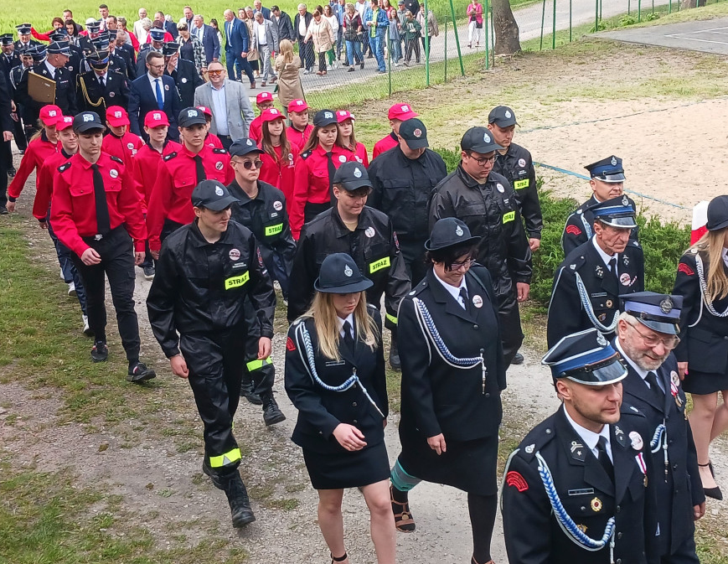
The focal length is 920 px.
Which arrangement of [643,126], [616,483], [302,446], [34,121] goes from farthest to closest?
[643,126] → [34,121] → [302,446] → [616,483]

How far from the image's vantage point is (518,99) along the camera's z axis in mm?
20103

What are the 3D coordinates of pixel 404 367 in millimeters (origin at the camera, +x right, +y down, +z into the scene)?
(223, 475, 5122)

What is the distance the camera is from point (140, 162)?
353 inches

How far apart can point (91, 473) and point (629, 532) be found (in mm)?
4212

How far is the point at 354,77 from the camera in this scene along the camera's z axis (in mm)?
25562

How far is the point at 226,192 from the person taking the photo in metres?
5.86

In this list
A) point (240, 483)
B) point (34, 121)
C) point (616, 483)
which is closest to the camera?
point (616, 483)

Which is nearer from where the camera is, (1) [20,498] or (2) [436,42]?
(1) [20,498]

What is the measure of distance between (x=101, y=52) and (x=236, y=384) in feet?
27.8

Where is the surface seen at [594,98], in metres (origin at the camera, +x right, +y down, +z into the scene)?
(4.86, -3.87, 19.44)

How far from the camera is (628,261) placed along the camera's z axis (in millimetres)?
5867

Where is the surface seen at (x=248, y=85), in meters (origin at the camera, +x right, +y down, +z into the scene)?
(-3.22, -5.48, 25.47)

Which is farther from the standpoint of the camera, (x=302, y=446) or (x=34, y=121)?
(x=34, y=121)

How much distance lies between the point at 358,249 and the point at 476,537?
7.27 feet

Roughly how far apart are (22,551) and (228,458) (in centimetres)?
135

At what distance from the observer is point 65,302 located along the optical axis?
9.80 meters

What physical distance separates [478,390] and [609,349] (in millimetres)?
1649

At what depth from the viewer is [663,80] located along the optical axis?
2076cm

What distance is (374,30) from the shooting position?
87.9 feet

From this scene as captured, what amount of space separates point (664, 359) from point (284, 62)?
12.7m

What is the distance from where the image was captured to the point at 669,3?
112ft

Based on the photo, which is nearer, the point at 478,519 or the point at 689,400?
the point at 478,519
